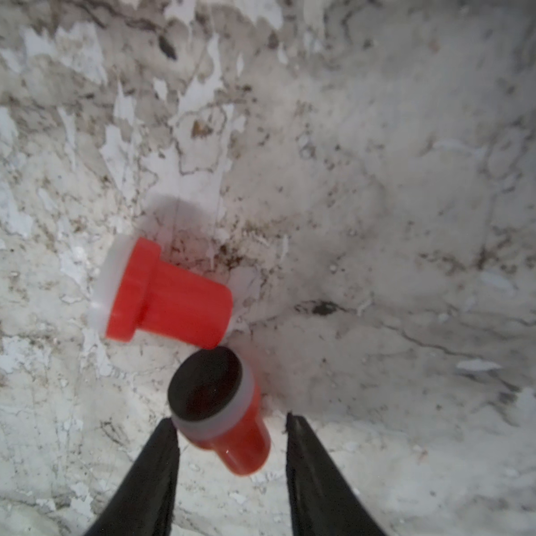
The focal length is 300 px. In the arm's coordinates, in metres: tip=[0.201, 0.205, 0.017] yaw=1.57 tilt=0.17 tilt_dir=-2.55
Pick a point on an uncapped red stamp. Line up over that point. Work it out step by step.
Uncapped red stamp: at (217, 412)
Spot straight below the gripper: (226, 437)
Error right in the image ≈ -0.001 m
Error up in the image ≈ 0.017 m
Image right, in the arm's axes = (cos(yaw), sin(yaw)) = (cos(1.57), sin(1.57)) = (0.001, 1.000)
Image up, in the arm's axes = (-sin(yaw), cos(yaw)) = (-1.000, 0.001)
Move = error right · image right + error up · image up = -0.001 · (0.001, 1.000) + 0.017 · (-1.000, 0.001) = (-0.017, -0.001) m
Target = tip + move = (0.201, 0.205) + (-0.017, -0.001) = (0.184, 0.204) m
Length of the move = √((-0.017)² + (-0.001)²) = 0.017 m
Lined up already (within 0.02 m)? 0.017 < 0.02, so yes
